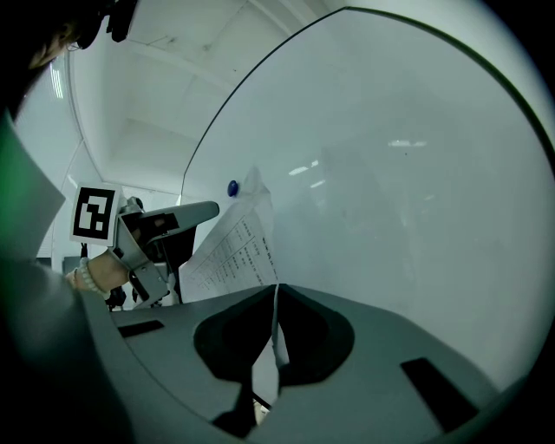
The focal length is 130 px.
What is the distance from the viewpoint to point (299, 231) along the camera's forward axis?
136 mm

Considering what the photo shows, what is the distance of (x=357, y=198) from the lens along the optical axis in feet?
0.331

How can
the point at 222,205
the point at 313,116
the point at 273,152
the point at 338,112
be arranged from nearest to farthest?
the point at 338,112 → the point at 313,116 → the point at 273,152 → the point at 222,205

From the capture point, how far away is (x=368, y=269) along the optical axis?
0.286 feet

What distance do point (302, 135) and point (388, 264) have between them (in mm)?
167

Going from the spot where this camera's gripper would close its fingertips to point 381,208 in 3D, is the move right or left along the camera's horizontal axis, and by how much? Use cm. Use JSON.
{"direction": "right", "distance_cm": 8.8}

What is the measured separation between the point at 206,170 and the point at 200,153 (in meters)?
0.254

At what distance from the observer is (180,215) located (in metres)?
0.144

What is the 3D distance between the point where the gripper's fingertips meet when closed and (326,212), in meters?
0.081

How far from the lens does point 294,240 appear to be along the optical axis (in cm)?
13.8

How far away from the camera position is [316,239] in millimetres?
122

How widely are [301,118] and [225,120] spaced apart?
0.389 m

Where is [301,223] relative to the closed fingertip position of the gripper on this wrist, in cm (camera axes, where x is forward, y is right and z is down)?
(2.9, 3.1, -5.0)

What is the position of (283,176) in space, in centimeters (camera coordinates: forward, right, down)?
(16.3, 0.6, -5.6)

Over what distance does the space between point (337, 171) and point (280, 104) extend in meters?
0.187

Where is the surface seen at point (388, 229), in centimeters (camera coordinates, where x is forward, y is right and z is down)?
(8.3, 8.3, 0.7)

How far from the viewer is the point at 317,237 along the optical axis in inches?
4.75

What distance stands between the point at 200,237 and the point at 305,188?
1.303 ft

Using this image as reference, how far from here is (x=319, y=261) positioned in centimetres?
11.6

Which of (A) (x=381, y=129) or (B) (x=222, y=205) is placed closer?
(A) (x=381, y=129)

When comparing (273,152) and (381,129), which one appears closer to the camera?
(381,129)

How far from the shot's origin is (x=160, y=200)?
85.79 inches

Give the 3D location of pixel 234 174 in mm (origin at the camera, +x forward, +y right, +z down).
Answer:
(264, -95, -98)

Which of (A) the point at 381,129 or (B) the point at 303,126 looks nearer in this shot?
(A) the point at 381,129

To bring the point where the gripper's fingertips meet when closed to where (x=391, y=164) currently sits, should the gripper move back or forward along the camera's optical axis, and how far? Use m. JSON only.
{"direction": "back", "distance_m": 0.023}

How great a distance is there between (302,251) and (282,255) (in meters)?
0.027

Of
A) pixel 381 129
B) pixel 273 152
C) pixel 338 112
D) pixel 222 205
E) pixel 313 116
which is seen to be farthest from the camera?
pixel 222 205
